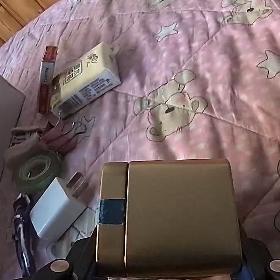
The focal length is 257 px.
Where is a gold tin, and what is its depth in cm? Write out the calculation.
Position in the image: (170, 218)
Edge pixels: (98, 222), (238, 218)
Size in the image = √((238 - 98)² + (222 - 218)²) = 140 px
Physical size ≈ 5.0 cm
Depth = focal length · physical size / size in the image = 257 · 5.0 / 140 = 9.2 cm
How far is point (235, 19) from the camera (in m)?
0.210
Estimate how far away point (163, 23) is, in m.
0.255
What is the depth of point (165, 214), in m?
0.089
